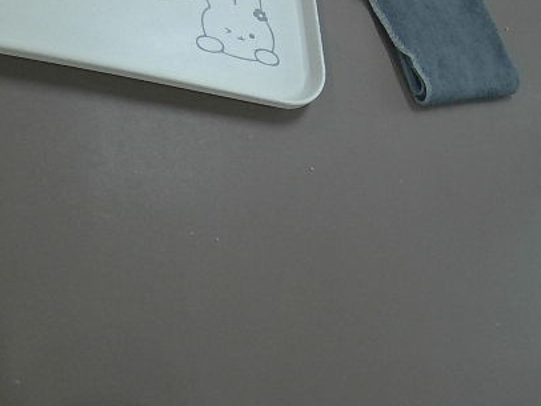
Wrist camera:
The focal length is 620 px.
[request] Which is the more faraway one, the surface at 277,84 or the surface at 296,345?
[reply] the surface at 277,84
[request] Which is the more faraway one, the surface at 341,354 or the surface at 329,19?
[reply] the surface at 329,19
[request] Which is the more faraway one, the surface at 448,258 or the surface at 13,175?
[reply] the surface at 448,258
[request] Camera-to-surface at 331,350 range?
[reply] about 14in
